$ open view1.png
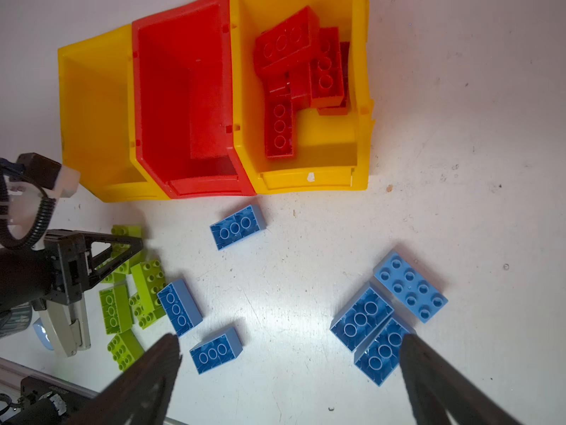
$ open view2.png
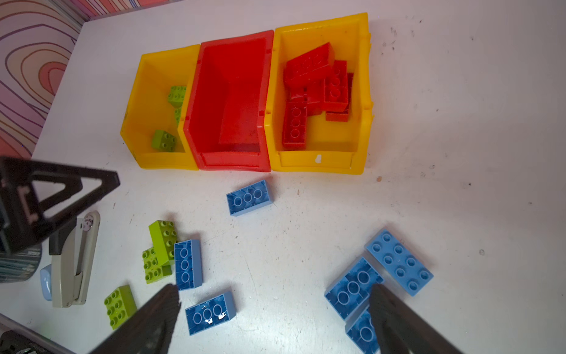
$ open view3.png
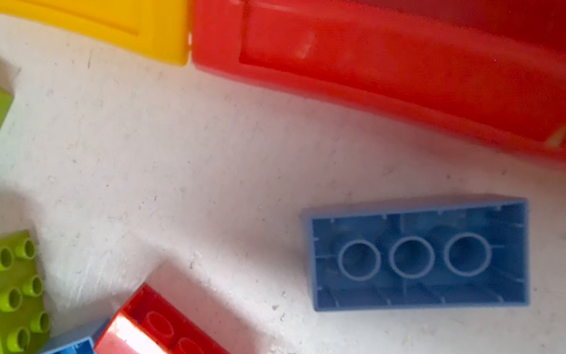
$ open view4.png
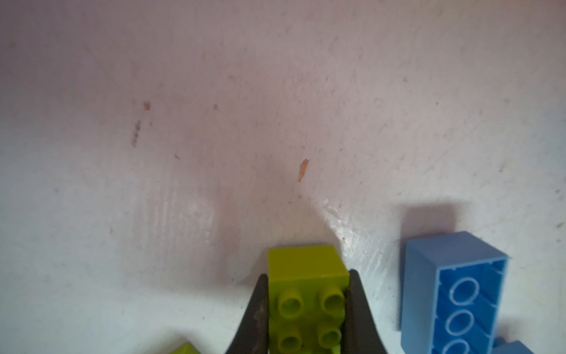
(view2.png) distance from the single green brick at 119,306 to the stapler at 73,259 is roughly 13.1 cm
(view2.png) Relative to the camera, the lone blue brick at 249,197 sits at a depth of 30.7 cm.
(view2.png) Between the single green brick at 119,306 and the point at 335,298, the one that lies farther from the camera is the single green brick at 119,306.
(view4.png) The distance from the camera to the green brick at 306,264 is 8.4 cm.
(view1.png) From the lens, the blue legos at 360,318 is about 25.5 cm away.
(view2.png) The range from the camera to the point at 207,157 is 30.4 cm.
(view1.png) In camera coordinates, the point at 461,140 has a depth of 23.4 cm.
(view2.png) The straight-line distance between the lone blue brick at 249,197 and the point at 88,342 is 36.0 cm.
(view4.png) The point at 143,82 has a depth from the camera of 7.7 cm.
